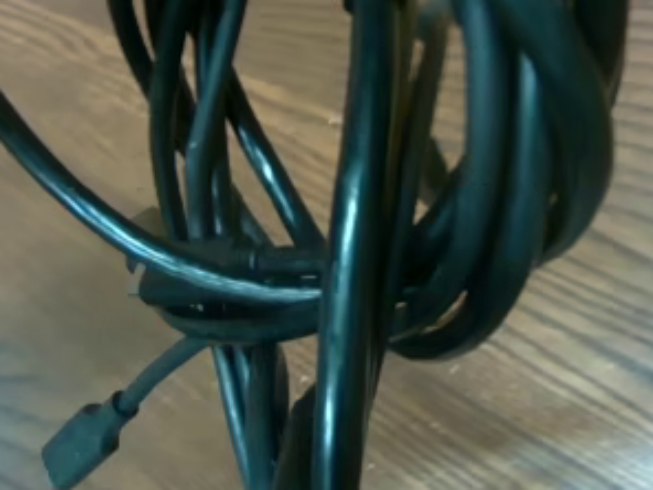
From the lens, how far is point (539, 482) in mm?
212

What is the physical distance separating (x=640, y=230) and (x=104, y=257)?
0.744ft

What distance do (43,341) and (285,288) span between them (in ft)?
0.868

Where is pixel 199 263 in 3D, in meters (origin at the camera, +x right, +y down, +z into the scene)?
(-0.019, 0.003, 0.106)

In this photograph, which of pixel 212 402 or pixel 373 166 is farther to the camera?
pixel 212 402

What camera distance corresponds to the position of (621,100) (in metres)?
0.245

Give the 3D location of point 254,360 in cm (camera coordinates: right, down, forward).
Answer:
(-1.1, 1.9, 11.4)

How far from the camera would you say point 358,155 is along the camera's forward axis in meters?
0.077

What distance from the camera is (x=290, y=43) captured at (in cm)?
32.4

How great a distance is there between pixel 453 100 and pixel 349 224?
21.1 cm

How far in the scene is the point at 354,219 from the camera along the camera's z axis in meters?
0.078

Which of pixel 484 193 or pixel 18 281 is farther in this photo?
pixel 18 281

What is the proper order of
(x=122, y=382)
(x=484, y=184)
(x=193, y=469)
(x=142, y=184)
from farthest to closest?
1. (x=142, y=184)
2. (x=122, y=382)
3. (x=193, y=469)
4. (x=484, y=184)

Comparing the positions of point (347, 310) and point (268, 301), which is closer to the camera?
point (347, 310)

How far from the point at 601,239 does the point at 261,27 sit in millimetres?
186

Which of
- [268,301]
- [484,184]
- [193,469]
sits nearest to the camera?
[484,184]

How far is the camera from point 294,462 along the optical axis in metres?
0.079

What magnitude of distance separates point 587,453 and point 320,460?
160mm

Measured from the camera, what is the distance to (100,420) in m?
0.160

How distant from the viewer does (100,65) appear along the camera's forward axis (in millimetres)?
382

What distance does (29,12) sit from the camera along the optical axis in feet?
1.417

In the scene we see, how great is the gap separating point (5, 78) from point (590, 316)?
0.352 metres

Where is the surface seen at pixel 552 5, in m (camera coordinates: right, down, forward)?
(0.019, -0.020, 0.062)
